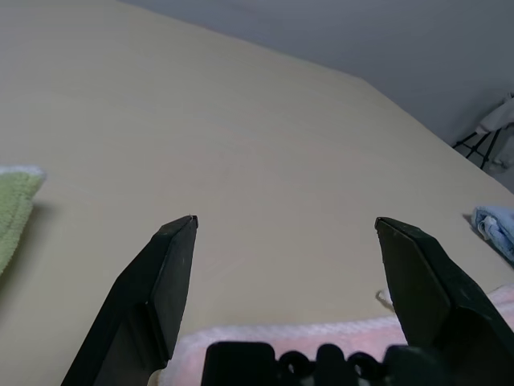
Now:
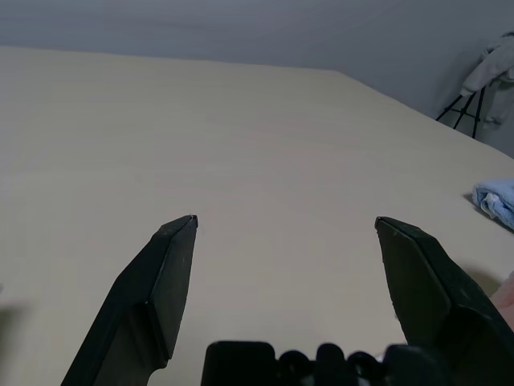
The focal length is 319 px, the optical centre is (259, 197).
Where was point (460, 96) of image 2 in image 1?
[475, 133]
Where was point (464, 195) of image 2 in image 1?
[464, 215]
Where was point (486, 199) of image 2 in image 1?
[484, 221]
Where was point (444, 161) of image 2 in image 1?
[451, 182]
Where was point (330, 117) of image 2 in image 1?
[351, 118]
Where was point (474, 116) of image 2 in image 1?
[483, 155]
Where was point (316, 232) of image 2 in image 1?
[322, 211]
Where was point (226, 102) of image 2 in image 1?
[255, 81]
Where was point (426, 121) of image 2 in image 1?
[437, 141]
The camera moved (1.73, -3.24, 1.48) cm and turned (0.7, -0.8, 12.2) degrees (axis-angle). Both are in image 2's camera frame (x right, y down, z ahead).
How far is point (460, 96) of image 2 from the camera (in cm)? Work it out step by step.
In image 1: (475, 133)
Lens distortion: small
With the camera's turn undone = (475, 133) rotated by (-0.7, 0.8, -12.2) degrees = (463, 92)
Disparity in y = 92 - 96 = -4 px, too small to triangulate
Depth by eye ≈ 206.1 cm
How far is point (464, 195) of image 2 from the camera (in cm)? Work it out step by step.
In image 1: (464, 215)
Lens distortion: small
With the camera's turn undone = (464, 215) rotated by (-0.7, 0.8, -12.2) degrees = (470, 174)
Disparity in y = 174 - 195 = -21 px
Pixels from centre = 174 - 197 = -23 px
Depth = (focal length × move down - pixels from centre × move ahead) / disparity = (319 × (-3.24) - (-23) × 1.48) / (-21) = (-1033.56 - (-34.04)) / (-21) = -999.52 / (-21) = 47.6 cm
